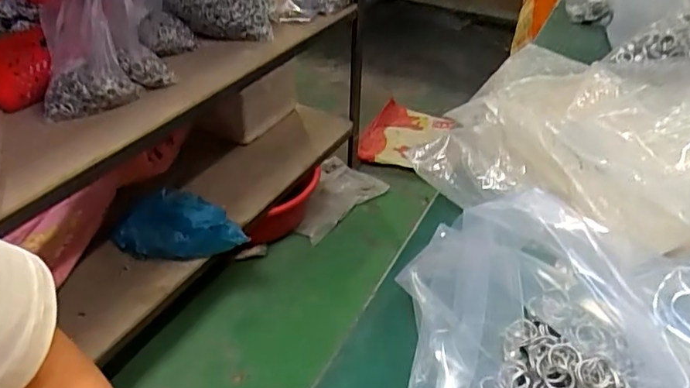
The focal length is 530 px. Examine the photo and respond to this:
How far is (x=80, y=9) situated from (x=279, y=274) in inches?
30.68

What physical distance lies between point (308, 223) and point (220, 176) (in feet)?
0.966

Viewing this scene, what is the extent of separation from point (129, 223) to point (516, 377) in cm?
93.7

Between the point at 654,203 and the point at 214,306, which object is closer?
the point at 654,203

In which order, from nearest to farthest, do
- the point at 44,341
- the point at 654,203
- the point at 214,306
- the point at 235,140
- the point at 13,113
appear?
1. the point at 44,341
2. the point at 654,203
3. the point at 13,113
4. the point at 214,306
5. the point at 235,140

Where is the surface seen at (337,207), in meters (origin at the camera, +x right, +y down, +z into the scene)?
(-0.024, 0.042, 1.603)

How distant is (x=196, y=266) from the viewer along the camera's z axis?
1.121 meters

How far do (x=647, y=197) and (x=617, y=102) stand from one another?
0.222 m

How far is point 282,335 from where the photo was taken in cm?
122.5

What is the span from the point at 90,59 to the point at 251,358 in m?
0.697

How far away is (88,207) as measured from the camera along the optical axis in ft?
3.919

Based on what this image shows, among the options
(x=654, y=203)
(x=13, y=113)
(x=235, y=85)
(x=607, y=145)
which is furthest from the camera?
(x=235, y=85)

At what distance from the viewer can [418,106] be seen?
2.286 m

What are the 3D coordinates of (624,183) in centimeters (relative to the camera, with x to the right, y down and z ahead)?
(27.7, -1.1, 54.4)

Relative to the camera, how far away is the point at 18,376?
0.267 metres

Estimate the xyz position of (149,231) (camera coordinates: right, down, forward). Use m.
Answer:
(-0.422, 0.080, 1.120)

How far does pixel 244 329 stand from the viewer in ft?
4.023

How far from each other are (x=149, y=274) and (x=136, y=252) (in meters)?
0.069

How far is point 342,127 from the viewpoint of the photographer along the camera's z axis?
149.2 centimetres

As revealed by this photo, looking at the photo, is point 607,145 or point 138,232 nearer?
point 607,145

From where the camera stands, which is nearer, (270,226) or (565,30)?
(565,30)

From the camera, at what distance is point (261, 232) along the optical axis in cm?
137.0

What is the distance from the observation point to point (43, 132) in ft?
2.908
